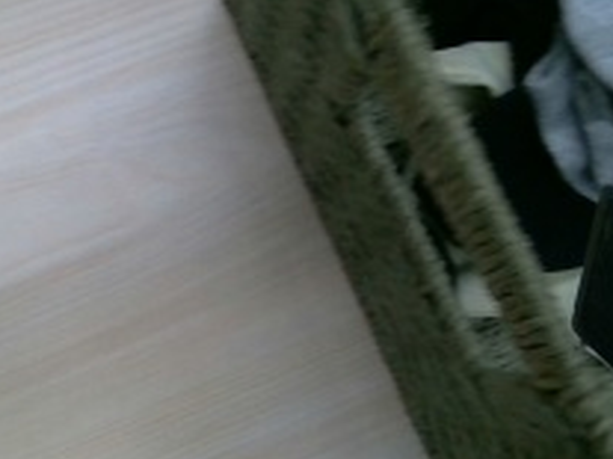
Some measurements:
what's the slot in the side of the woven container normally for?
gripping and carrying it
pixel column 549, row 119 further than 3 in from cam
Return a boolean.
True
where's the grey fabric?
The grey fabric is in the woven basket, at the upper right.
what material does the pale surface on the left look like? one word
Wood
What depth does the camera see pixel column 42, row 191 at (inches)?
9
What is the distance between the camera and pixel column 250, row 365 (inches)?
9
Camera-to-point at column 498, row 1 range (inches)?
9
